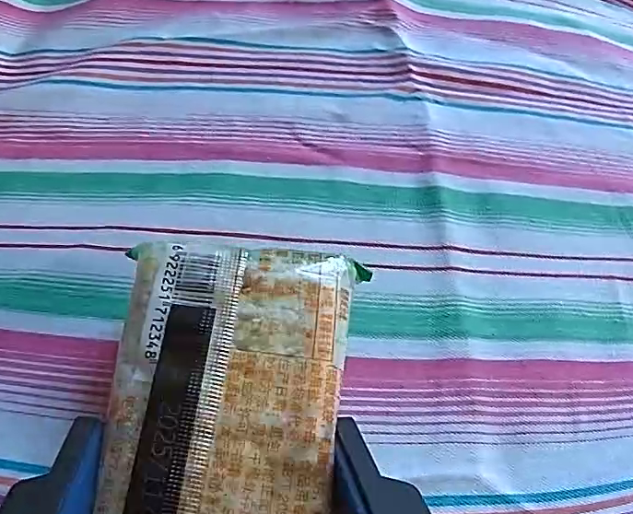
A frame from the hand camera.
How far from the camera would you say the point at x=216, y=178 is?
In this image, the depth of the point at x=216, y=178 is roughly 0.182 meters.
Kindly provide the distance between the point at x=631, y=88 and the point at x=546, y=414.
The point at x=631, y=88 and the point at x=546, y=414 sit about 0.187 meters from each other.
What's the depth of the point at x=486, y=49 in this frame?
The depth of the point at x=486, y=49 is 0.242 meters.
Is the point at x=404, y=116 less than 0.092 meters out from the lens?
No
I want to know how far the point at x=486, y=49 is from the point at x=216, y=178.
Taking depth into account, the point at x=486, y=49 and the point at x=216, y=178 are 0.146 meters apart.
